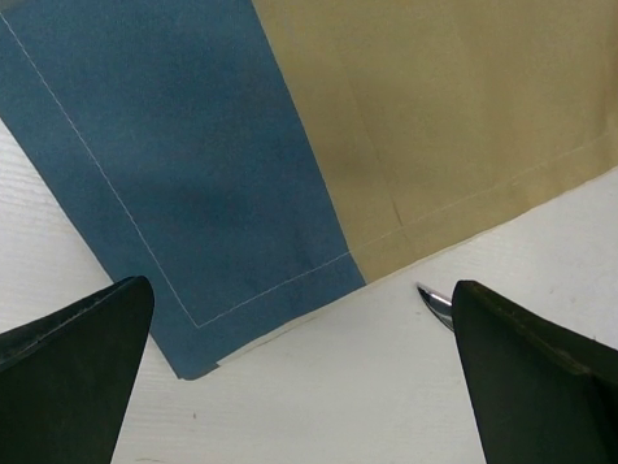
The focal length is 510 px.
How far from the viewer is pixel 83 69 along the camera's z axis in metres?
0.199

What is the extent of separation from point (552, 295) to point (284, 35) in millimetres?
204

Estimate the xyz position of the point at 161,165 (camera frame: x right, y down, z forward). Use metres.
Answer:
(-0.063, -0.028, 0.218)

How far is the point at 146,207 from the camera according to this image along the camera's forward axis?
22.3 cm

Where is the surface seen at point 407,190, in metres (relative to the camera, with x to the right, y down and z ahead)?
(0.047, -0.020, 0.242)

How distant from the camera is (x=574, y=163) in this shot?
0.252 meters

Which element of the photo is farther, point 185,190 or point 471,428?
point 471,428

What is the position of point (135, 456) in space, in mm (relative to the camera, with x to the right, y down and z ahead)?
(-92, 120, 271)

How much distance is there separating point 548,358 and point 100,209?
0.622ft

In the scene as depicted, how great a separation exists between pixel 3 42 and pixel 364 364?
8.73 inches

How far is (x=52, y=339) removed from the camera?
3.81 inches

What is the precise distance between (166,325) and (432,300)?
137 millimetres

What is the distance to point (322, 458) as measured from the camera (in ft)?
0.972

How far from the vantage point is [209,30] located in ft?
0.663

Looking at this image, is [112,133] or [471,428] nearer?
[112,133]

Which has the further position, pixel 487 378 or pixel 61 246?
pixel 61 246

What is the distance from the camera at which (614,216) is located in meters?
0.273

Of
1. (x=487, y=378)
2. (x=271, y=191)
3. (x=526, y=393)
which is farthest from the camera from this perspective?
(x=271, y=191)

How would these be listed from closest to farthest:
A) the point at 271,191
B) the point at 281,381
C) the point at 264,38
the point at 264,38 < the point at 271,191 < the point at 281,381

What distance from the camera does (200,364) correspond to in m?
0.254

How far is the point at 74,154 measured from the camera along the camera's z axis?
0.688ft

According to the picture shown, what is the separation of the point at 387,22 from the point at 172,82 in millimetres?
93

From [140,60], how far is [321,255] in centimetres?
11.6
